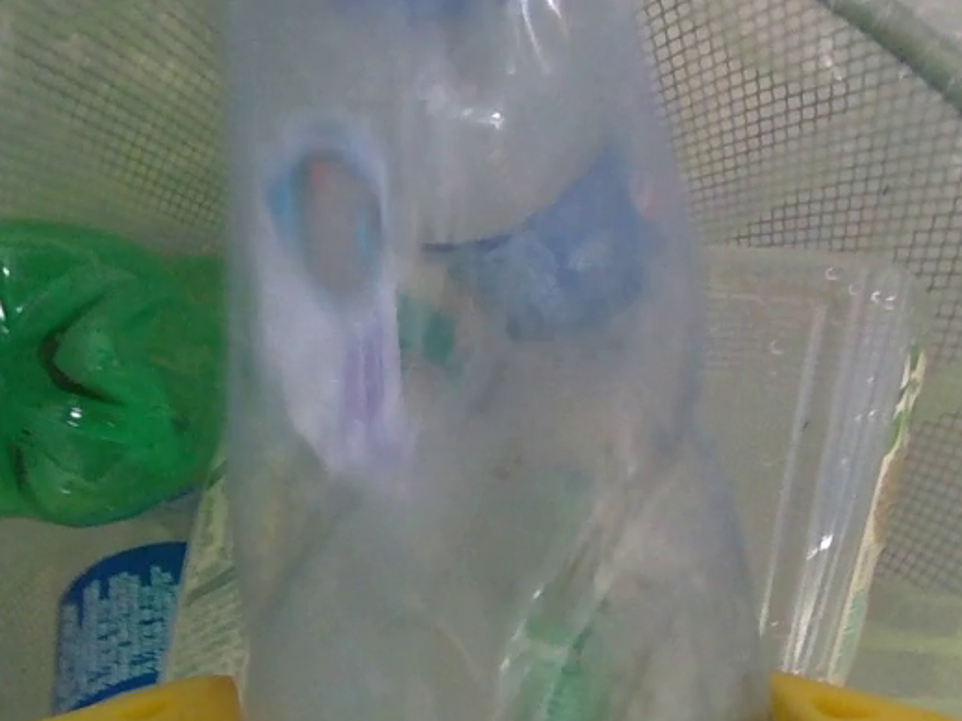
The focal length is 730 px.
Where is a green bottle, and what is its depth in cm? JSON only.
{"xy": [39, 377], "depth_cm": 13.2}
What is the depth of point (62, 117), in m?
0.151
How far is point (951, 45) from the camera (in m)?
0.153
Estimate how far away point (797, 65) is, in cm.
16.6
